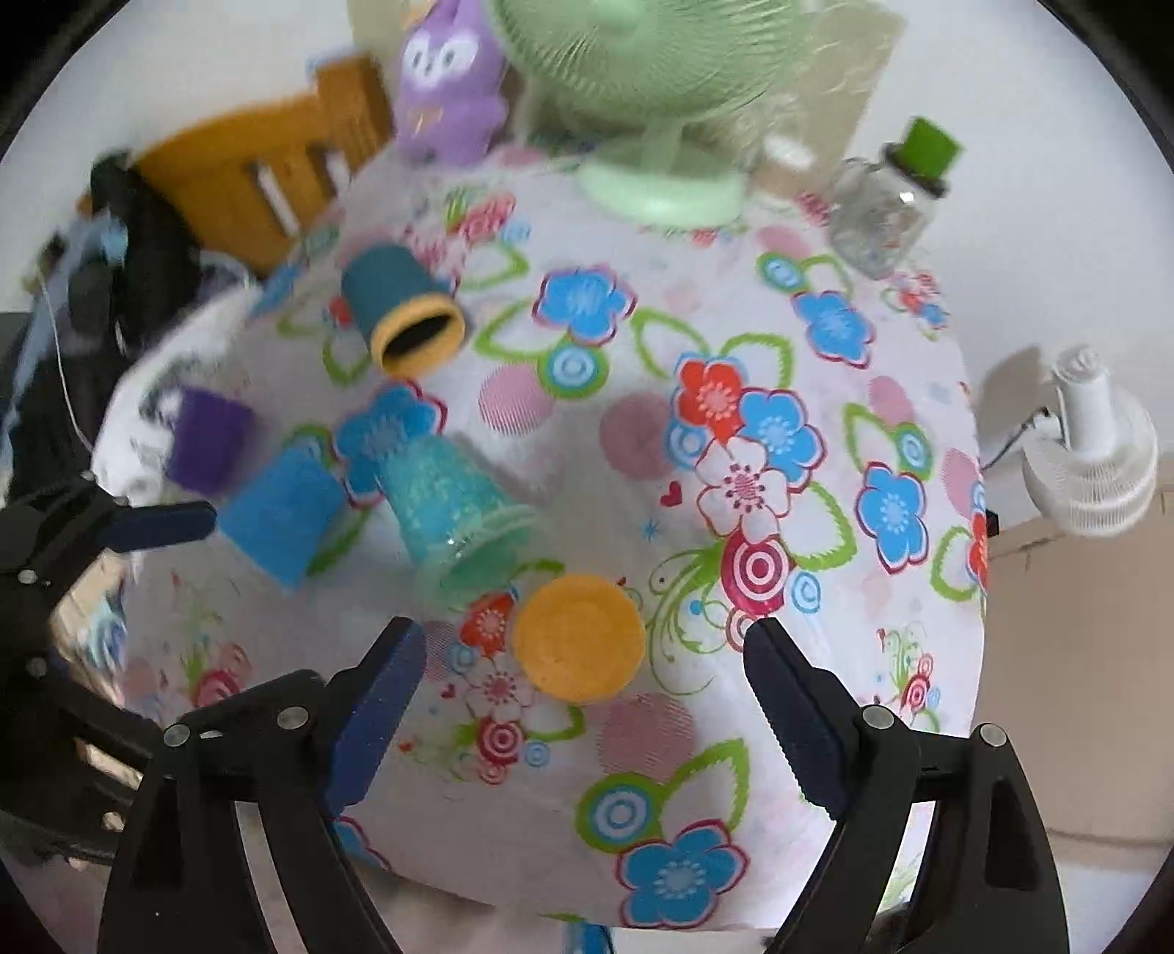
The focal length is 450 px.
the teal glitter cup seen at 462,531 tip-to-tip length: 9.6 cm
